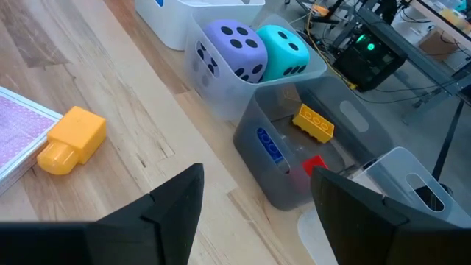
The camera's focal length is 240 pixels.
What is the 3D position of the purple die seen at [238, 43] relative to the camera, given as x, y, z in inches with axes x right, y down, z forward?
(0.1, -4.6, 12.0)
